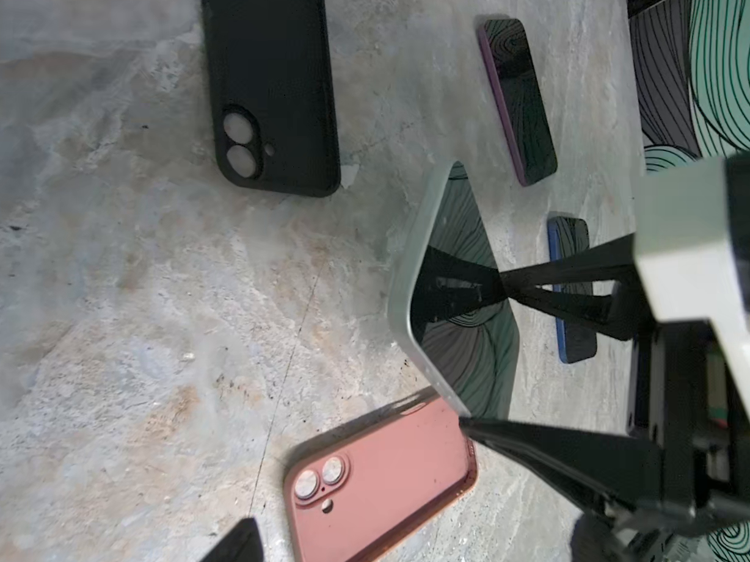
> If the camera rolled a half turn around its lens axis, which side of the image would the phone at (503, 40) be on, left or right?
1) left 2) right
1) left
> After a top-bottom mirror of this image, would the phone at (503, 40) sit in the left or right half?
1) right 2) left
1) right
